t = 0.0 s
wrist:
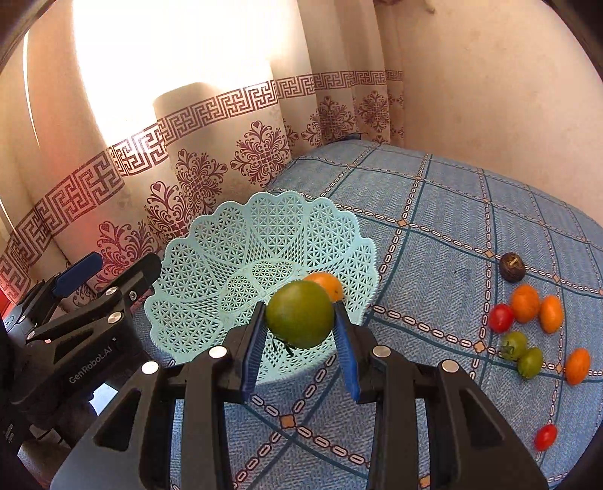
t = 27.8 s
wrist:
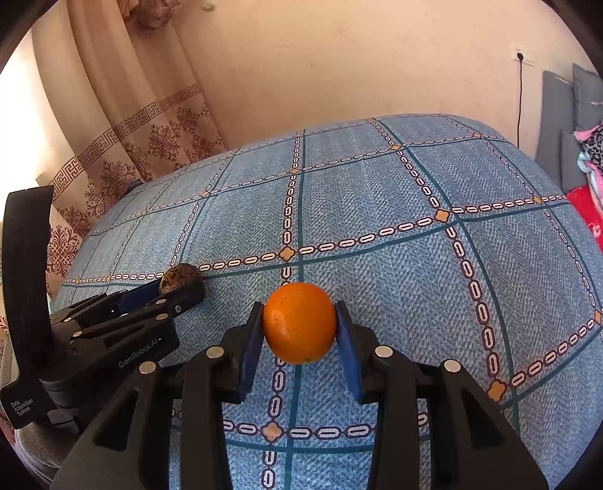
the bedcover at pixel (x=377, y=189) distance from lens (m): 0.199
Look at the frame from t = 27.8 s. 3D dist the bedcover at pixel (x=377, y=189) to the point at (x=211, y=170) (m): 0.277
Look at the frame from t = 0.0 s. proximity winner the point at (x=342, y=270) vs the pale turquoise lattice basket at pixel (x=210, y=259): point at (x=342, y=270)
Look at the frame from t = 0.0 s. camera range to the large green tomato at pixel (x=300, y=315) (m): 0.100
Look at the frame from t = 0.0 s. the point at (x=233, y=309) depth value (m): 0.228
